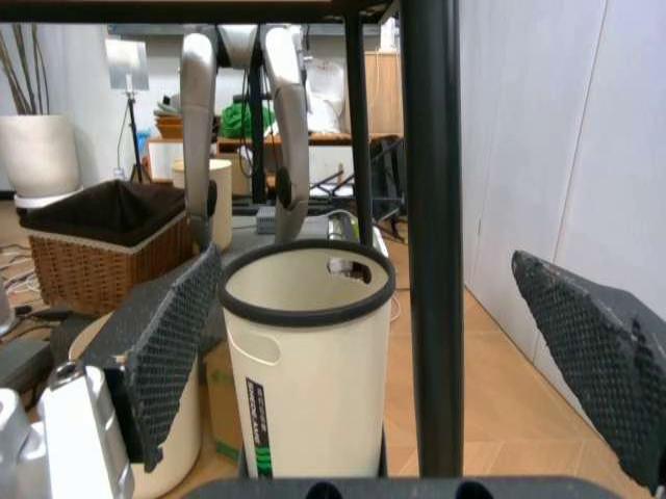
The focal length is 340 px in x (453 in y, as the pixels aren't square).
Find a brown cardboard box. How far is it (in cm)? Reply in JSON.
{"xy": [225, 421], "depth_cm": 72.0}
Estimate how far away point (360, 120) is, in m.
0.907
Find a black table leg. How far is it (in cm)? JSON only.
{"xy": [429, 21], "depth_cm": 26.5}
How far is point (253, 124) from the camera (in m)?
1.787
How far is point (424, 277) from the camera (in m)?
0.305
